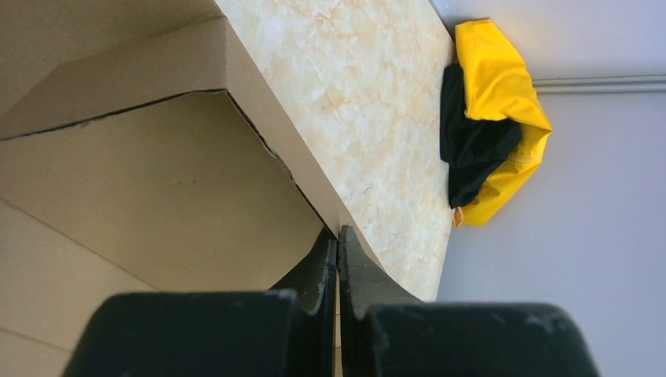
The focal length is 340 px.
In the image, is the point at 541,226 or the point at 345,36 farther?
the point at 541,226

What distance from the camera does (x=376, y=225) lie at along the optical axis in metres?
0.546

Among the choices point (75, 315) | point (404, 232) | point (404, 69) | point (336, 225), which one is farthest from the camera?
point (404, 232)

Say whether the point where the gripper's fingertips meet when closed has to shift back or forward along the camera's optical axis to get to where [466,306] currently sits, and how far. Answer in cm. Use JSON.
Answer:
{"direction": "back", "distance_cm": 11.6}

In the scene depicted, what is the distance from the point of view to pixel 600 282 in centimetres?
71.0

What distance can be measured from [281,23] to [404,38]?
260mm

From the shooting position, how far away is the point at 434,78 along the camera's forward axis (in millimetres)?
638

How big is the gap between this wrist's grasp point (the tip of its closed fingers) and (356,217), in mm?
347

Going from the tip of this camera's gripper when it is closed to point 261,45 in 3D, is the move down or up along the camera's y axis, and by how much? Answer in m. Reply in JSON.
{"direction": "up", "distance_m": 0.155}

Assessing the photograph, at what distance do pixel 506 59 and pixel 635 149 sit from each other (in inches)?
13.27

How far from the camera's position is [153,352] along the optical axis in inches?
1.19

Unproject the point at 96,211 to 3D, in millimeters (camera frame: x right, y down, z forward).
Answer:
(-152, 14, 211)

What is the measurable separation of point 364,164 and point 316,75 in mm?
153

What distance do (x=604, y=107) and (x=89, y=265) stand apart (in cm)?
95.7

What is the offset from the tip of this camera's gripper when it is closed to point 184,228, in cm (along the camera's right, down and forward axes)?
(-10.1, 0.7, 7.3)

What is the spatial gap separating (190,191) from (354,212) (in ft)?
1.015

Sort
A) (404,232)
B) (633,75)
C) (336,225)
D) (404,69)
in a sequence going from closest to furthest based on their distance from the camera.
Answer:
(336,225) < (404,69) < (404,232) < (633,75)

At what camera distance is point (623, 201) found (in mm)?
708

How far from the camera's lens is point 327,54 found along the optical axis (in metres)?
0.395

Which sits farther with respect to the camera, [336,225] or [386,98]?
[386,98]

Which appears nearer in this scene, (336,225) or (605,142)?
(336,225)

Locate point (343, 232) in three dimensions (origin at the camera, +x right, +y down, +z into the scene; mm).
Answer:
(2, 17, 133)

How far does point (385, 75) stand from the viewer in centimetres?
50.0

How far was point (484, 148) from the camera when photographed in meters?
0.730

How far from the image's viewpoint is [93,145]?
0.182 m

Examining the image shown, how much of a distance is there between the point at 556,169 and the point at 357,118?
588 mm

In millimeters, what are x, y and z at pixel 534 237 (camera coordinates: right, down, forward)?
(463, 115, 795)
